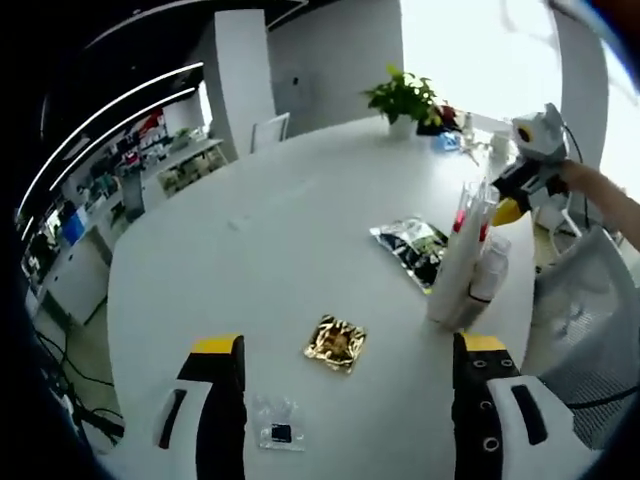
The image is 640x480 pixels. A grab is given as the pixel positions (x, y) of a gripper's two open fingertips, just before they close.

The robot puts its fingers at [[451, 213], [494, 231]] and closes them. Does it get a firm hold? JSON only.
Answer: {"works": true}

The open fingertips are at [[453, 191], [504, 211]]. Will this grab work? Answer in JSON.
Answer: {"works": true}

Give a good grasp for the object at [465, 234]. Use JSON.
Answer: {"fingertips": [[452, 205], [494, 225]]}

